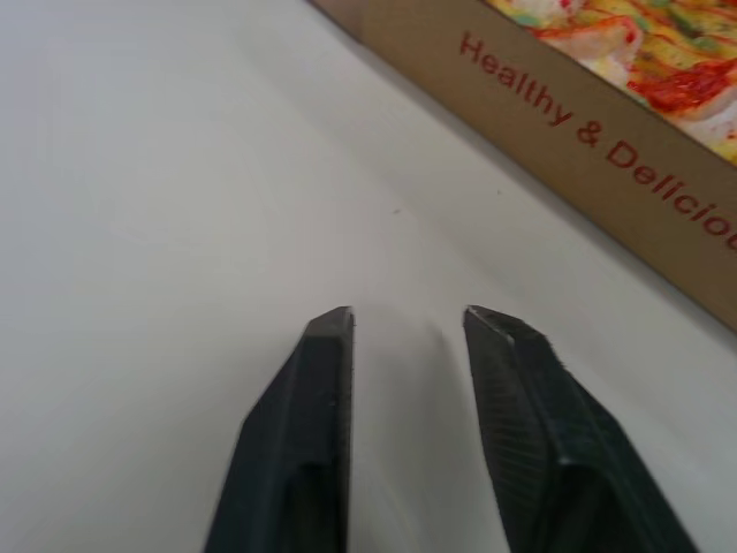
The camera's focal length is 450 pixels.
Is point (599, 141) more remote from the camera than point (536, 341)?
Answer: yes
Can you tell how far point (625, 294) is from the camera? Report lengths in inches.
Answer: I'd say 5.2 in.
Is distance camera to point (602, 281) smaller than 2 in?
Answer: no
